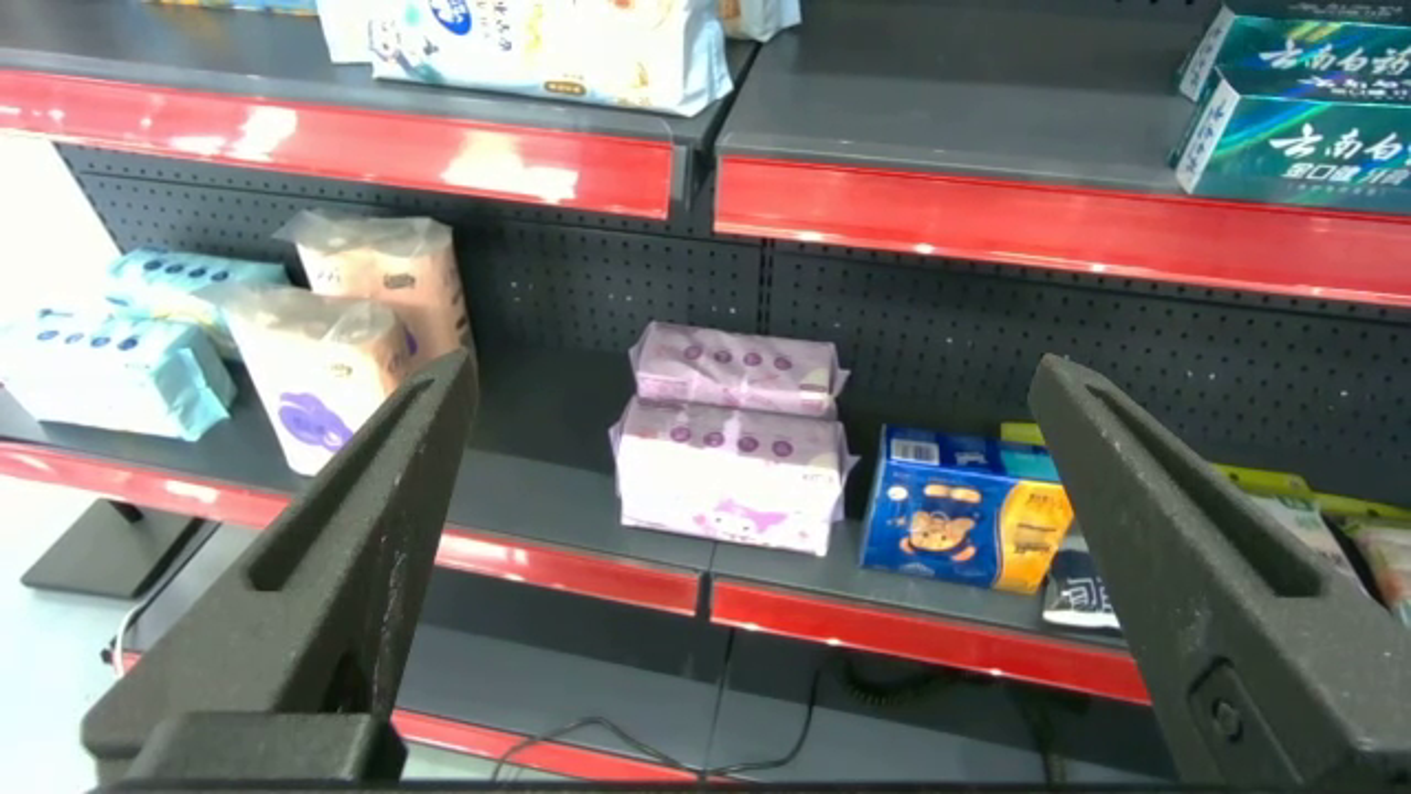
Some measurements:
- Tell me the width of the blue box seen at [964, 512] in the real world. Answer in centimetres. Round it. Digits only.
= 17
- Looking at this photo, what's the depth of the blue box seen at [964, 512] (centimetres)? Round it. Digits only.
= 61
